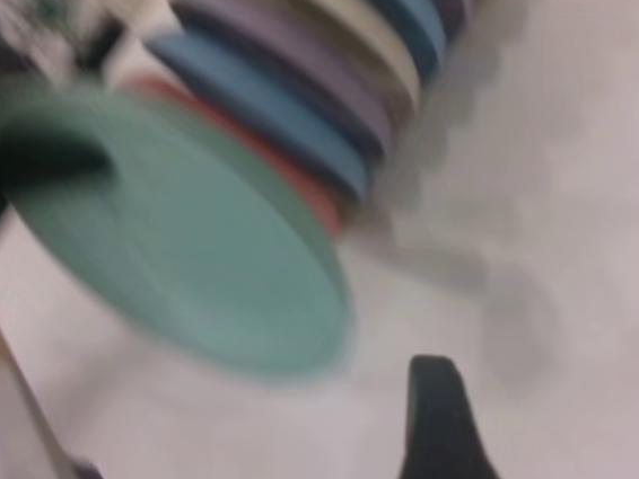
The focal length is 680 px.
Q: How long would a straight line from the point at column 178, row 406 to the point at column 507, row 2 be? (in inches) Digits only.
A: 16.9
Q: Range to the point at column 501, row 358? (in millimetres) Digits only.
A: 439
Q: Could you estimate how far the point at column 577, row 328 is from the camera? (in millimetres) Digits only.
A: 417
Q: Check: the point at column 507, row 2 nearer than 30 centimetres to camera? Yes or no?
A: No
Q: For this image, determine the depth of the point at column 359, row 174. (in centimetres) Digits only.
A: 45.5
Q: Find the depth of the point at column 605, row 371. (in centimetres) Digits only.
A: 39.9
